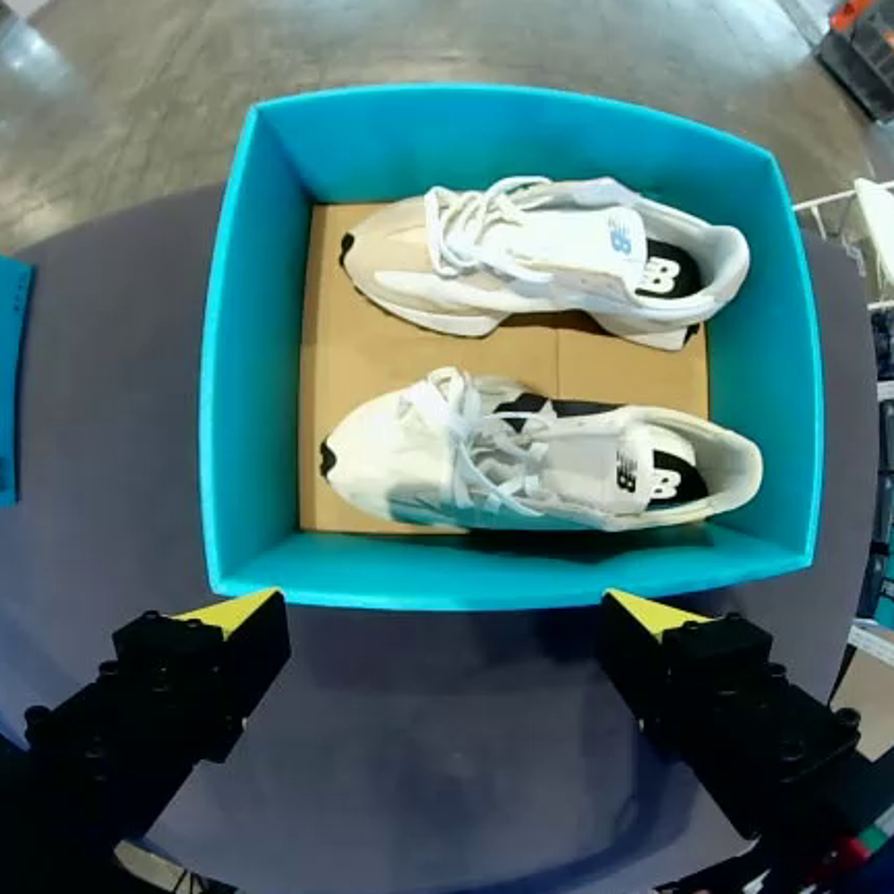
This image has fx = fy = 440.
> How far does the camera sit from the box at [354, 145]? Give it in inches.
About 9.9 inches.
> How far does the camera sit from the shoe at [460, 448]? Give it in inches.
About 9.7 inches.
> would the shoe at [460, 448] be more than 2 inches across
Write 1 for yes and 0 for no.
1
